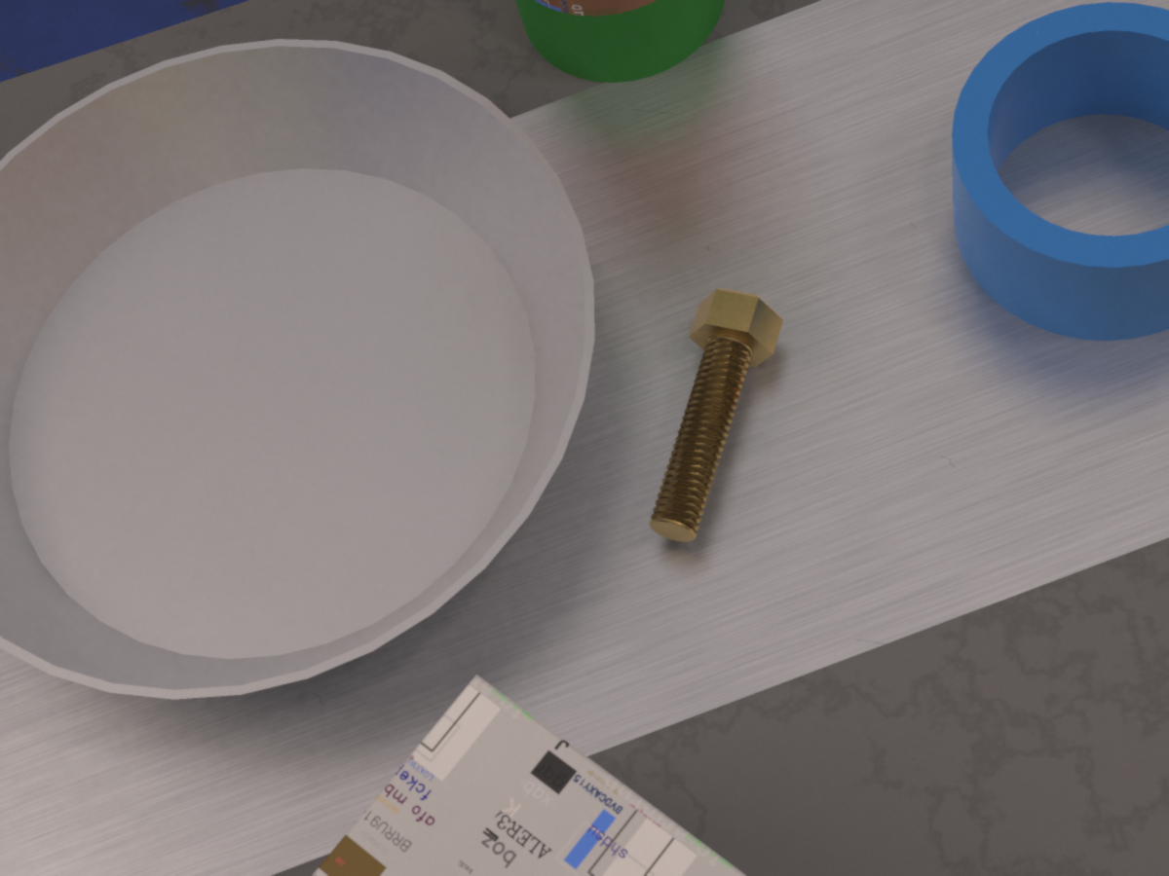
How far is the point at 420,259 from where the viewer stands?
2.403ft

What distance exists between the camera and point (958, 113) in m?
0.670

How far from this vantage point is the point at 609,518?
2.241 feet

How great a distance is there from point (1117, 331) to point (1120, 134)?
79mm

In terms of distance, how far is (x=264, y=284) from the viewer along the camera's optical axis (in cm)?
73.9

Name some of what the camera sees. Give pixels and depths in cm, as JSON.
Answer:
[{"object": "pan", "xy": [273, 363], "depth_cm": 72.5}]

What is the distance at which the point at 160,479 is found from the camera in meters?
0.712

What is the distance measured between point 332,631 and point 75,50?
3.732 ft

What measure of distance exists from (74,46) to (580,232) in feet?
3.710

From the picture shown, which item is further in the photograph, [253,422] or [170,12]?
[170,12]

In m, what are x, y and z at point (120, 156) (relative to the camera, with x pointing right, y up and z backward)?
(-0.165, 0.100, -0.746)

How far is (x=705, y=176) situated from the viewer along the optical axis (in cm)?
73.2

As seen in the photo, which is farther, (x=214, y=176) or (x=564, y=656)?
(x=214, y=176)

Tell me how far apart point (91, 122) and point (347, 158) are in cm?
9.0

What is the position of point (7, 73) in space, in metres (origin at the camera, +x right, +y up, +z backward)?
(-0.466, 0.295, -1.701)

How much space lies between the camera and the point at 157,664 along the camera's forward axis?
26.24 inches

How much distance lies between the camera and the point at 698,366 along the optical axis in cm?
70.1

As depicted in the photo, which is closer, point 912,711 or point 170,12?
point 912,711
